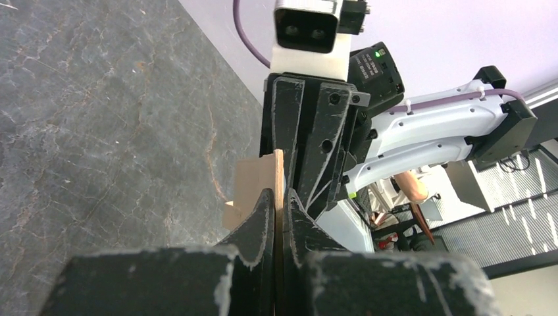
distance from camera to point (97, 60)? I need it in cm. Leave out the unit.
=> 33.7
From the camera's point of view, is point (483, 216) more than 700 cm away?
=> No.
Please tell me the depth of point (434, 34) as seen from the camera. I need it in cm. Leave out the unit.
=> 61.3
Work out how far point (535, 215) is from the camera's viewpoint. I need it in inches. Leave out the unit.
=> 136.9
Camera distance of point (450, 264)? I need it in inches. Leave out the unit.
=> 1.3
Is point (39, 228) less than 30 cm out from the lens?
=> Yes.
